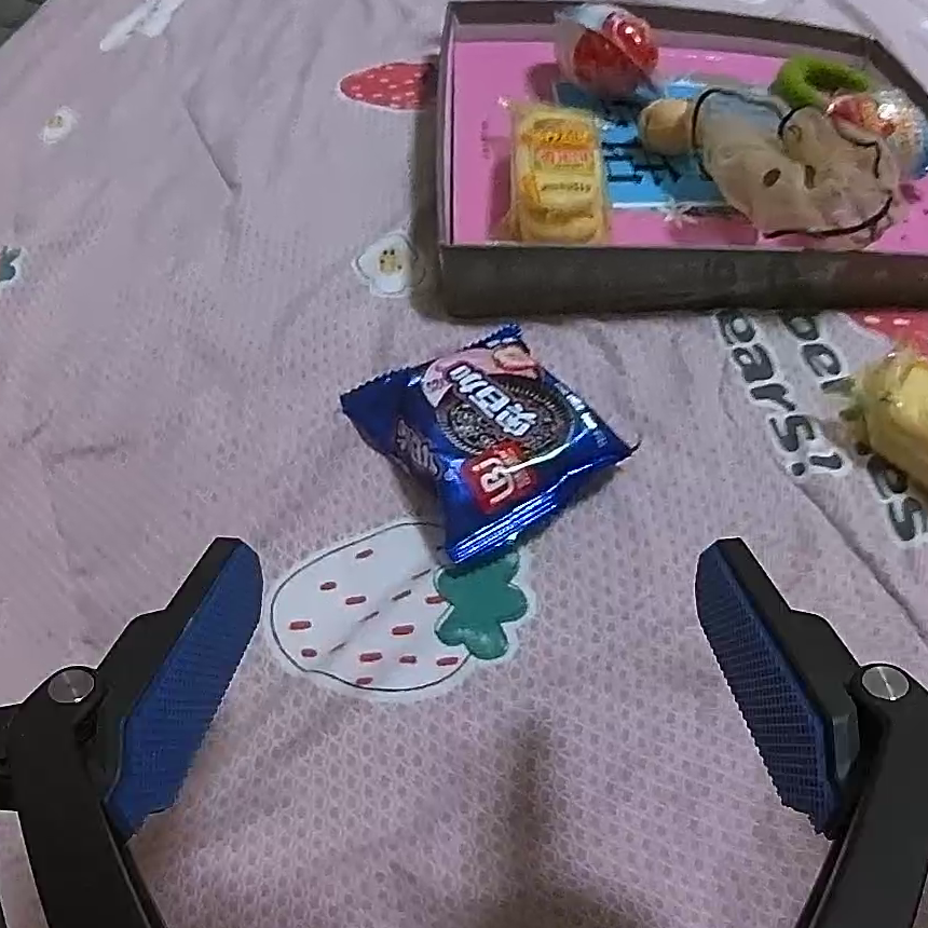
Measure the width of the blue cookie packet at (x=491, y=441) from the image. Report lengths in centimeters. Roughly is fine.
6

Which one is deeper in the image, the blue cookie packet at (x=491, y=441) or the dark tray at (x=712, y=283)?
dark tray

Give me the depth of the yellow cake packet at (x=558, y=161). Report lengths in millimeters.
274

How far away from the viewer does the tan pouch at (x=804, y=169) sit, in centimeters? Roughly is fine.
25

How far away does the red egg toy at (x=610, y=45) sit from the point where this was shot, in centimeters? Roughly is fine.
31

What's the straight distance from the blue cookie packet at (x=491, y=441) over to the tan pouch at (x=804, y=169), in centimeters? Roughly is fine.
18

